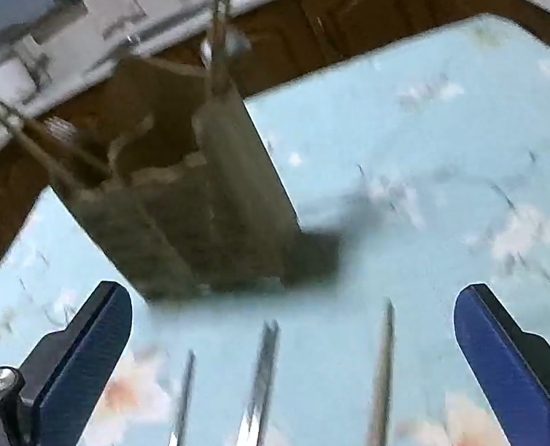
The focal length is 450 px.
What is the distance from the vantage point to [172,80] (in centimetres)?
30.2

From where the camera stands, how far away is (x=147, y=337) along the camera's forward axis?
34.3 centimetres

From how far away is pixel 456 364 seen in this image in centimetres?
21.9

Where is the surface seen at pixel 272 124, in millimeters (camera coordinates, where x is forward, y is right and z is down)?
(537, -3, -118)

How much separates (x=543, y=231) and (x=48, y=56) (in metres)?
2.183

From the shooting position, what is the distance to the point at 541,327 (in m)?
0.207

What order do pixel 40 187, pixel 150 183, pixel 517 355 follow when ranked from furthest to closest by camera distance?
pixel 40 187
pixel 150 183
pixel 517 355

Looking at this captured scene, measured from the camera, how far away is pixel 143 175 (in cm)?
28.7

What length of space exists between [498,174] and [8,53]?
6.587ft

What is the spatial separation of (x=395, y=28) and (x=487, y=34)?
0.787 meters

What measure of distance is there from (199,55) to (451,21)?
0.739m

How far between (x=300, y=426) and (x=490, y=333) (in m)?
0.174

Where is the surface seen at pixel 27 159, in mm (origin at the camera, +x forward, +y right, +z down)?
(1425, -888, -200)

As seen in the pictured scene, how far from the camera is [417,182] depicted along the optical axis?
0.344 meters

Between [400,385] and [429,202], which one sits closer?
[400,385]

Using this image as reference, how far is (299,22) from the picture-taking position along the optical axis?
120.6 cm

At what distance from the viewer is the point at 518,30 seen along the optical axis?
0.459m

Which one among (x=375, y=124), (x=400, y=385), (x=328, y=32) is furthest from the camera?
(x=328, y=32)

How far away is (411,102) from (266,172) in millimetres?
207

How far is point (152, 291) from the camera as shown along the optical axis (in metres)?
0.369

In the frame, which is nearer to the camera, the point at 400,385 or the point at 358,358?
the point at 400,385

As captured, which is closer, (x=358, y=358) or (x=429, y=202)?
(x=358, y=358)

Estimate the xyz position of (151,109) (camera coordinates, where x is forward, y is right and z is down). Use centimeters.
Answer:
(31.9, -9.3, -8.3)
